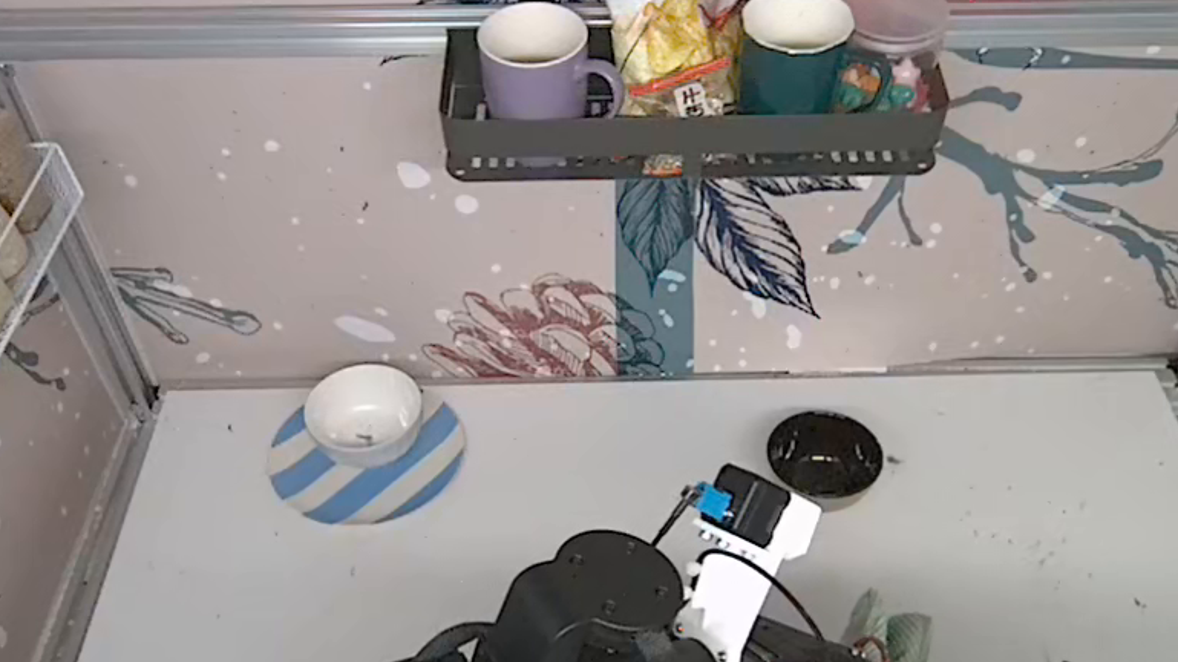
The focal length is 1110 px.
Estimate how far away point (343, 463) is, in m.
1.139
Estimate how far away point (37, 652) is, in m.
1.076
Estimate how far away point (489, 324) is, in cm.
123.3
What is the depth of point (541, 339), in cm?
124.2
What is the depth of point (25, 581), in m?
1.106
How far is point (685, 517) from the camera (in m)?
0.531
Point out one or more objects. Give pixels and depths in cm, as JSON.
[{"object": "white small bowl", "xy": [366, 412], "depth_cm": 116.1}, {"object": "blue striped saucer", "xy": [320, 485], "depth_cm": 114.0}, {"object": "far brown spice jar", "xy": [17, 170], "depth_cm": 88.0}]
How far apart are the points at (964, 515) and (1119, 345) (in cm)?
33.5
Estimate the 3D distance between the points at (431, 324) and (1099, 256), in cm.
72.7
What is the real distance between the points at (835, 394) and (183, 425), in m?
0.713
